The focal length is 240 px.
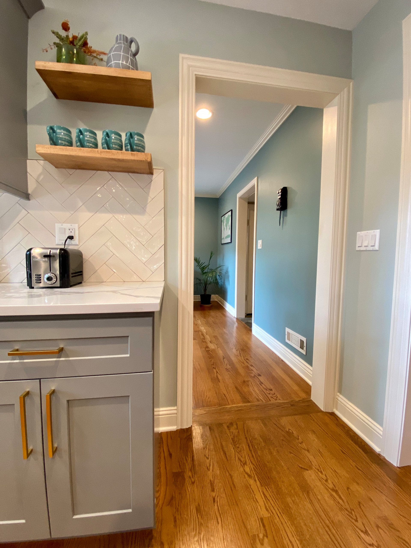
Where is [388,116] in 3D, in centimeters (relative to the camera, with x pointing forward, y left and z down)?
(126, -95, -82)

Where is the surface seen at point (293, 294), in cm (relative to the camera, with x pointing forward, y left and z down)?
(227, -82, 19)

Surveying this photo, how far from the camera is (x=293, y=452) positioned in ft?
4.28

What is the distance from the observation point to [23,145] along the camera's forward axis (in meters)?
1.20

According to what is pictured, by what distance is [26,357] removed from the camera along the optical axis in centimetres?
76

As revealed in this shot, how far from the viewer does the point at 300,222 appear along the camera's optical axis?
83.7 inches

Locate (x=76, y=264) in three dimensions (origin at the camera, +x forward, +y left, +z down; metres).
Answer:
(1.21, 0.64, -0.05)

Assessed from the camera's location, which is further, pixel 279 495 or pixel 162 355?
pixel 162 355

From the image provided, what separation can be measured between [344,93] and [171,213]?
130 cm

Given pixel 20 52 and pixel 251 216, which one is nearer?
pixel 20 52

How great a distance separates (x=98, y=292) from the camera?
1.00 metres

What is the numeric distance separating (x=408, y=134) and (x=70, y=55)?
161 centimetres

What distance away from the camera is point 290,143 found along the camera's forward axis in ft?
7.47

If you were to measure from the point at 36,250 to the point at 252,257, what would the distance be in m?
3.61

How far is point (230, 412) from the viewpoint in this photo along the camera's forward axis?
1630 millimetres

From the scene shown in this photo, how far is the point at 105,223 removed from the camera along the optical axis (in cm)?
133

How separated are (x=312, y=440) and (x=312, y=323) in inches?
33.2

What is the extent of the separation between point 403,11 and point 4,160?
2.00 meters

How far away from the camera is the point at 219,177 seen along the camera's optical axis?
436 cm

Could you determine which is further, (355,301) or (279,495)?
(355,301)

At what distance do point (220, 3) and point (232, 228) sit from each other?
3.18 meters

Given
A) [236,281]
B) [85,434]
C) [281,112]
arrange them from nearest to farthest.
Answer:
[85,434] < [281,112] < [236,281]

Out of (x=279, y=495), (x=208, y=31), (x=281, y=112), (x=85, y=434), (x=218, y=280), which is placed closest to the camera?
(x=85, y=434)
